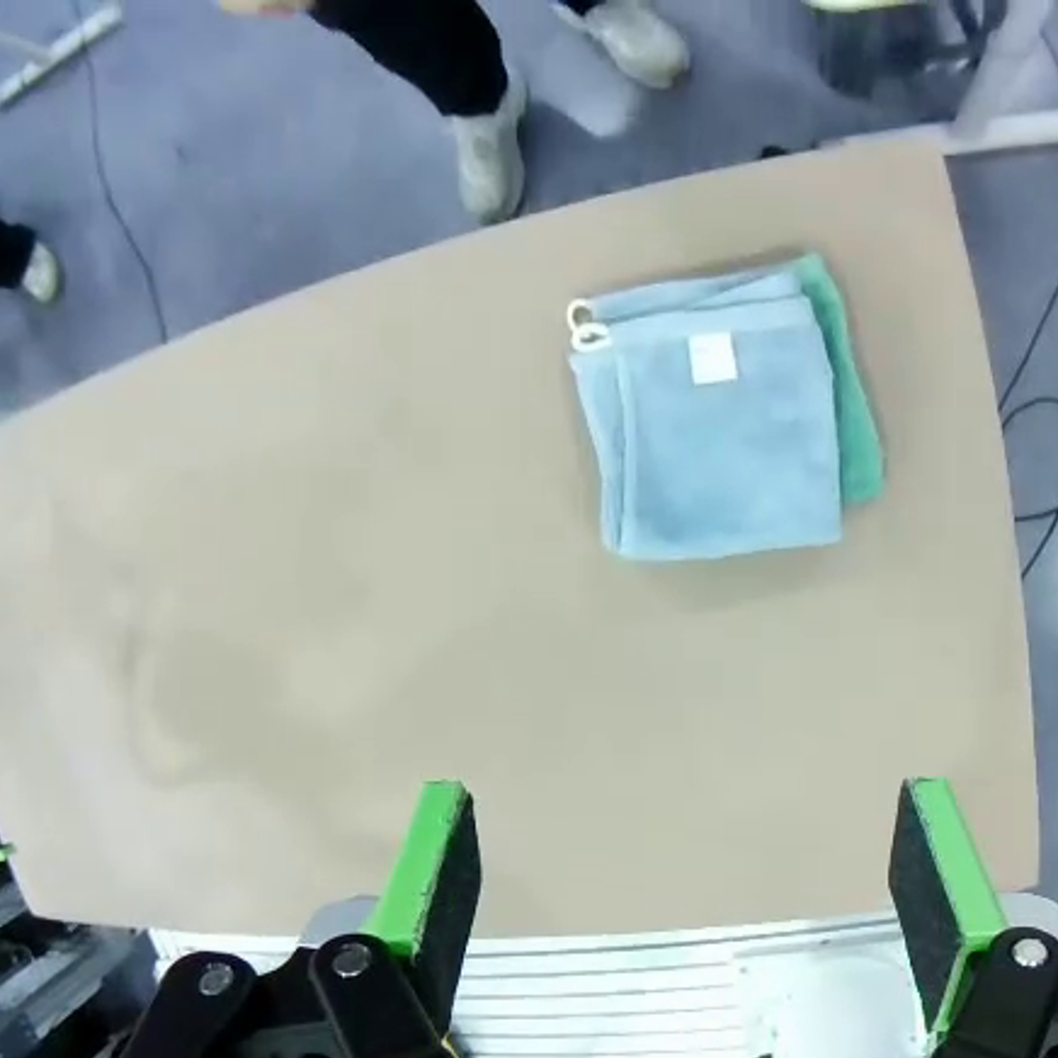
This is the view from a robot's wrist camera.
Does the blue towel seen at x=707, y=387 exceed the width that fits between gripper fingers opened to 12 inches? Return a boolean.
Answer:
false
Tell me the move, in the camera's own directions (left/right, up/down, forward/back), that brings the green towel seen at x=857, y=430 to where the blue towel seen at x=707, y=387 is. Round it.
Answer:
4 inches left, 1 inch up and 1 inch forward
